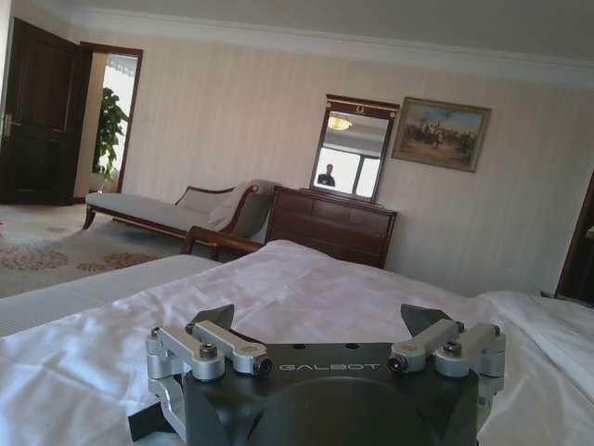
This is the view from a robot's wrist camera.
depth of the dresser at (330, 224)

Roughly 327 centimeters.

Out of the surface at (52, 142) and the white duvet at (306, 287), which is closer in?

The white duvet at (306, 287).

Checking: how far is the surface at (371, 98) from my camera right now?

Roughly 355 centimeters.

I'd like the distance from the camera to the surface at (339, 292).

Roughly 119 centimeters.

The surface at (57, 369) is less than 100 centimeters from camera, true?

Yes.

What's the distance to the surface at (415, 19) from the camera position?

Roughly 295 centimeters.

